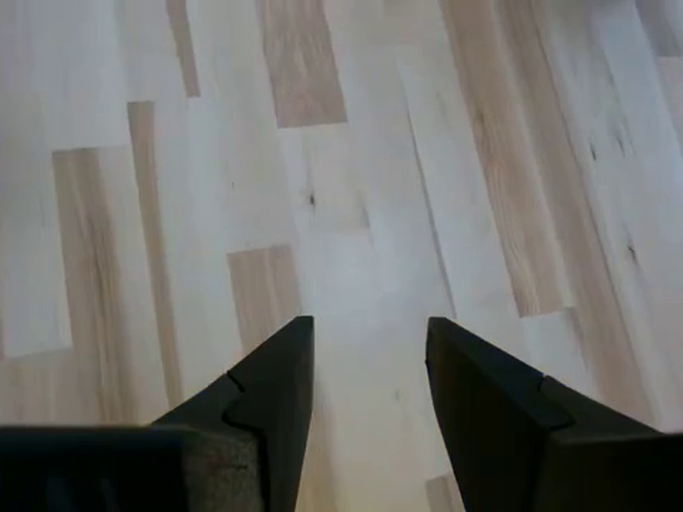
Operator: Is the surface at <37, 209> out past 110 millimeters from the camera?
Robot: Yes.
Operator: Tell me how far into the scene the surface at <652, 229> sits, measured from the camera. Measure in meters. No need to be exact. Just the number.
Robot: 0.34
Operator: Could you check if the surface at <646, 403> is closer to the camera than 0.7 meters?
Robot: Yes.
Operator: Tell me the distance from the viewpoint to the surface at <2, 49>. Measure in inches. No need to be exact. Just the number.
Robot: 10
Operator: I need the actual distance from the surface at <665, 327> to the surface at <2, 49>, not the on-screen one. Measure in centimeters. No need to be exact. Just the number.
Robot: 46
